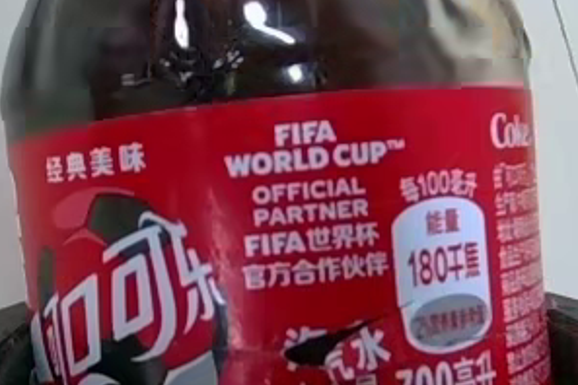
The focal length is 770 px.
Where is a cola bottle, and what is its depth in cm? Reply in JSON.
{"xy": [265, 107], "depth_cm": 6.7}
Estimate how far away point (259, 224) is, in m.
0.067
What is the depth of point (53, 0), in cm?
8.1
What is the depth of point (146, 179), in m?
0.069
